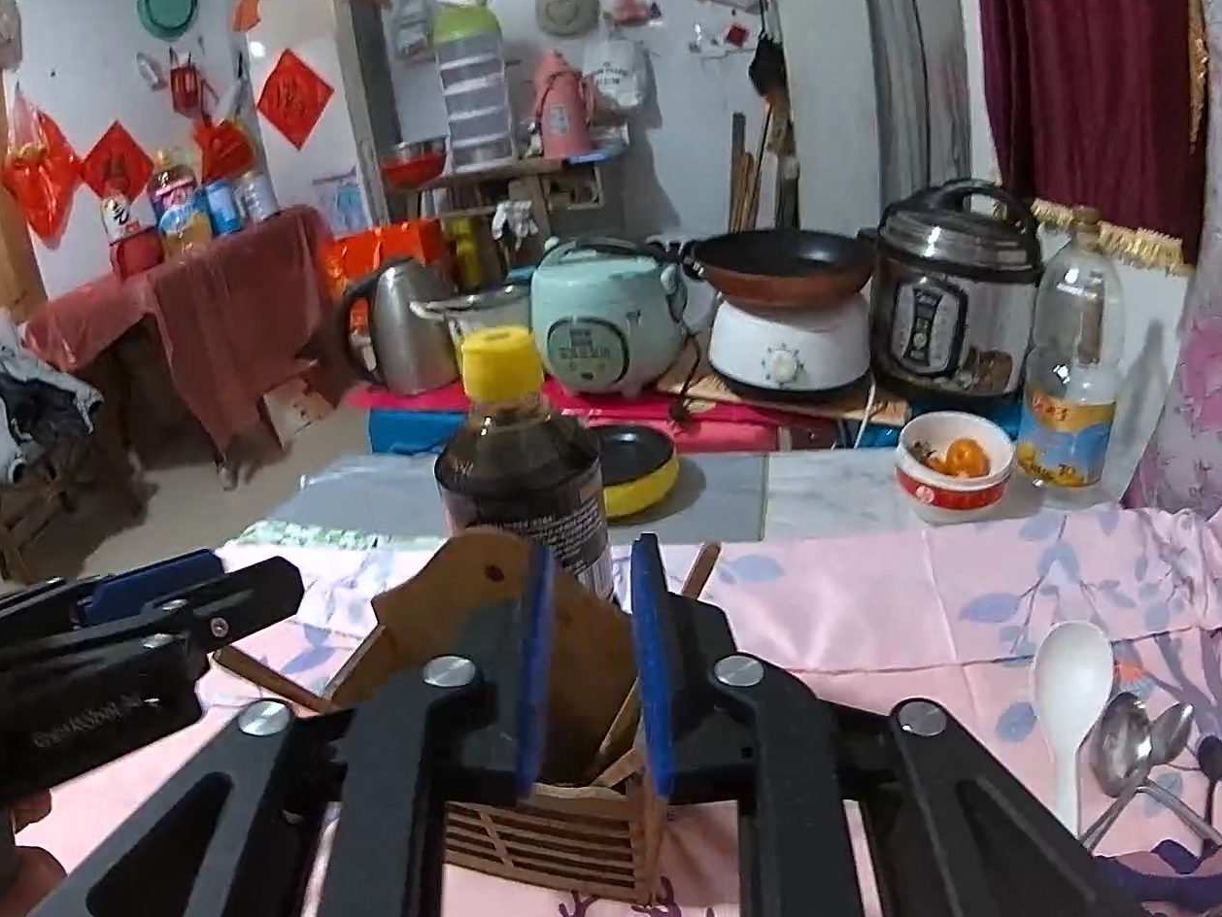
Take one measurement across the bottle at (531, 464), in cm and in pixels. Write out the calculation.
Real size ≈ 7.3 cm
Endpoints: (436, 477), (598, 456)
Size in pixels = √((598 − 436)² + (477 − 456)²) = 163 px
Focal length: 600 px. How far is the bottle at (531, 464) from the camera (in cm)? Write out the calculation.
Distance from the camera = focal length × real size / size in pixels = 600 × 7.3 / 163 = 26.9 cm
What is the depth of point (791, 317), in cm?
70.7
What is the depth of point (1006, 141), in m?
0.664
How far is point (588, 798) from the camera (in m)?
0.195
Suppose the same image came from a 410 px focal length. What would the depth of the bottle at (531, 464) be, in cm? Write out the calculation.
Distance from the camera = focal length × real size / size in pixels = 410 × 7.3 / 163 = 18.4 cm
